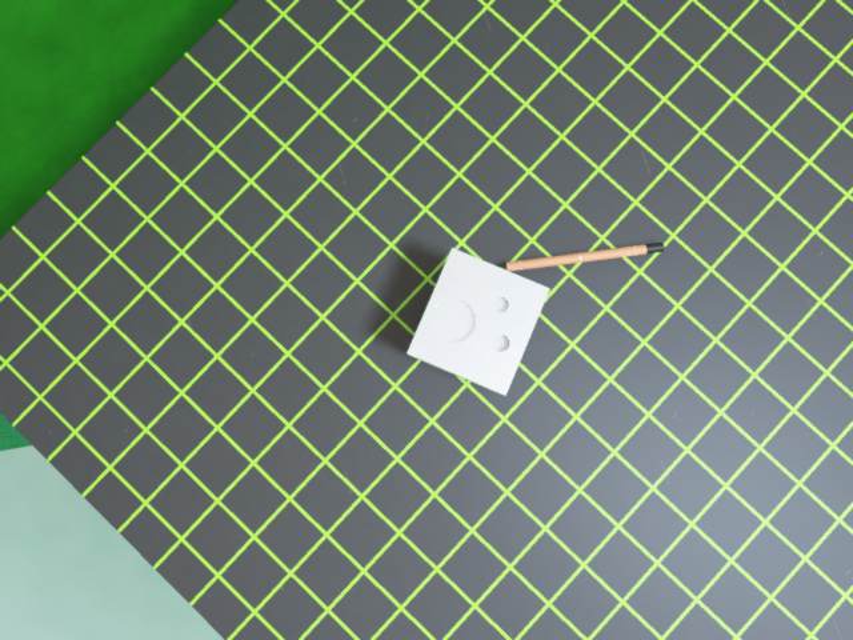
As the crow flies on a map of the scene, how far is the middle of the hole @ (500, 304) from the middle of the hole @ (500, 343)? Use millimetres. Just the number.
27
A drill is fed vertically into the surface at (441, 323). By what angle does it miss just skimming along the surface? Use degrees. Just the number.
90
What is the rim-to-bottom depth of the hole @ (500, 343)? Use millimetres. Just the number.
6
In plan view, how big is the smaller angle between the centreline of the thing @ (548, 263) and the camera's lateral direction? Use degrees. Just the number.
7
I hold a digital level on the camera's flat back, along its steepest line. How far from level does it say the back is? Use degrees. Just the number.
5
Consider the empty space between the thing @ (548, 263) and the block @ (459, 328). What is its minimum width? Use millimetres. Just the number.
5
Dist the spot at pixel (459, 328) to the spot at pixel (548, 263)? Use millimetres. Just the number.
107
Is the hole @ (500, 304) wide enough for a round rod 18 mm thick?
nope
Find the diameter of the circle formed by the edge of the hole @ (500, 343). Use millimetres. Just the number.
12
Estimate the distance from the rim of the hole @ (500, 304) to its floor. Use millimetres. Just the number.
5
